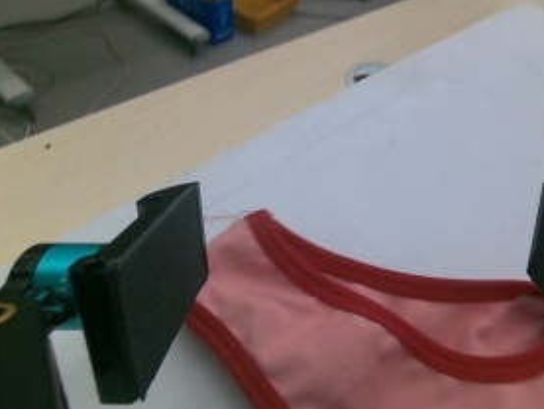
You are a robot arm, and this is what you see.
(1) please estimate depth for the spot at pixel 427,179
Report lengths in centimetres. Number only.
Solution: 22.7
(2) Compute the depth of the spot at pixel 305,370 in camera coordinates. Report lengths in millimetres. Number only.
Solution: 147
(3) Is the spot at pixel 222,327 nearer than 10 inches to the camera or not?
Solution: Yes
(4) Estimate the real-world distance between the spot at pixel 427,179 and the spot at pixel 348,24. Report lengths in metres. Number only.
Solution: 0.214
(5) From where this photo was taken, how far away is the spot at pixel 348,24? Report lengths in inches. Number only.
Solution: 14.9
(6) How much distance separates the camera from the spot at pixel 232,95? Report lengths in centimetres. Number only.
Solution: 29.6
